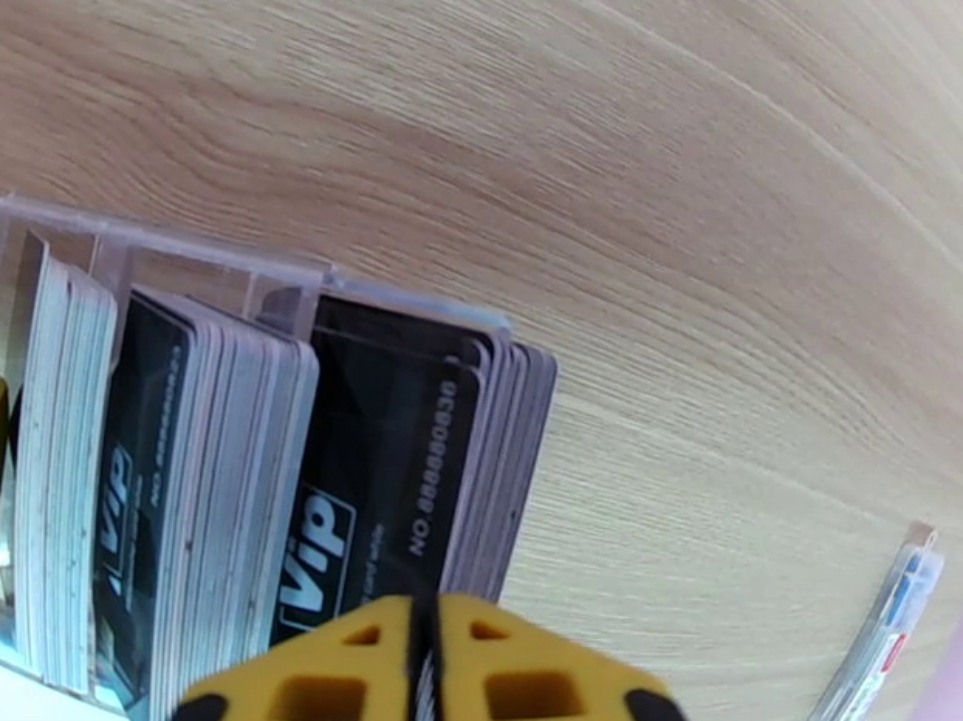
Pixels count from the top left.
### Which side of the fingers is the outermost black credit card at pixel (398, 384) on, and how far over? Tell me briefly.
About 0.5 centimeters left, I think.

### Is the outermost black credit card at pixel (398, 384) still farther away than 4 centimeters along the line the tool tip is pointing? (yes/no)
no

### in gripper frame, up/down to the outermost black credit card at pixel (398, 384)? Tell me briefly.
Go 2.7 centimeters up.

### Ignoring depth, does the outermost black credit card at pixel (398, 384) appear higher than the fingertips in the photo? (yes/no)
Yes.

